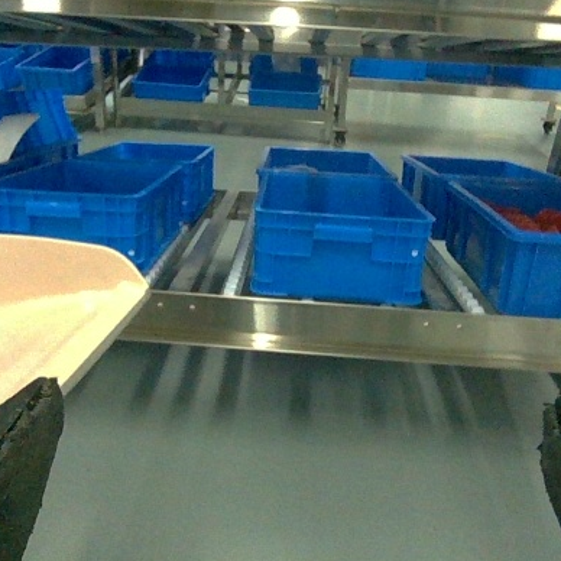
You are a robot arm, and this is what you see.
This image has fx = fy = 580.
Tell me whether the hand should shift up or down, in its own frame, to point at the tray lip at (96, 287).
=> It's down in the gripper's frame.
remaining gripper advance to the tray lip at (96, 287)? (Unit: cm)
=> 26.0 centimeters forward.
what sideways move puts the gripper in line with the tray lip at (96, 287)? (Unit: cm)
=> About 12.6 centimeters left.
